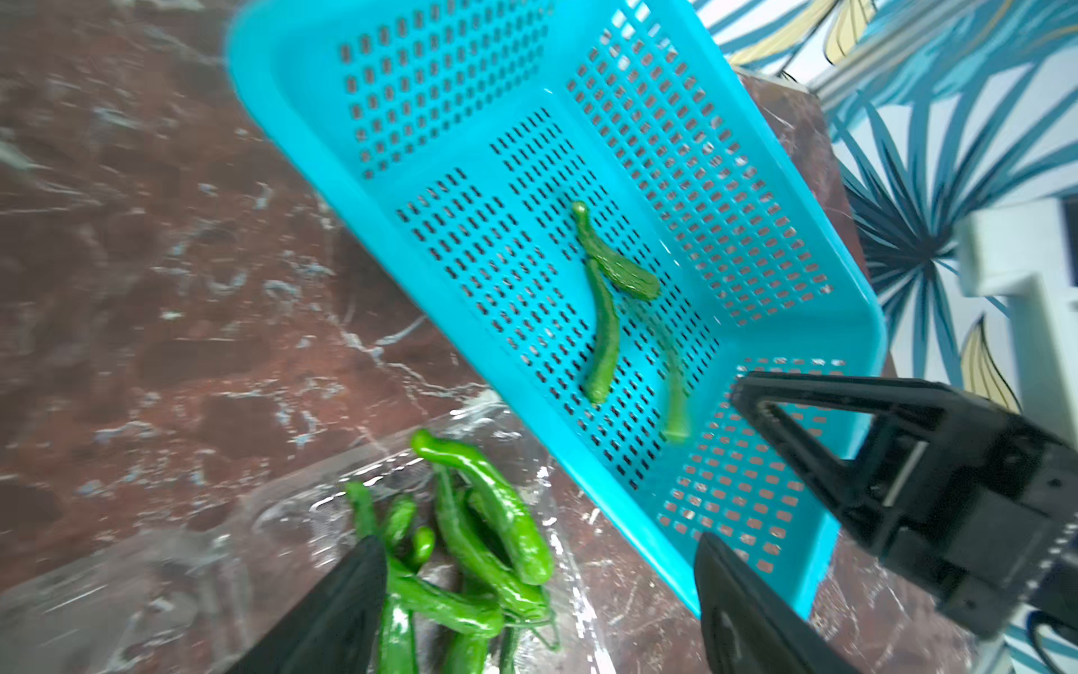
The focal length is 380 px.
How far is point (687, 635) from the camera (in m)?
0.29
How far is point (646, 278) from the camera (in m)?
0.31
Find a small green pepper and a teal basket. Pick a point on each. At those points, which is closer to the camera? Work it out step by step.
Small green pepper: pixel (608, 333), depth ≈ 28.6 cm
Teal basket: pixel (458, 115), depth ≈ 25.8 cm
Depths: 25.8 < 28.6
Answer: teal basket
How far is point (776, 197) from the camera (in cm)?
27.7
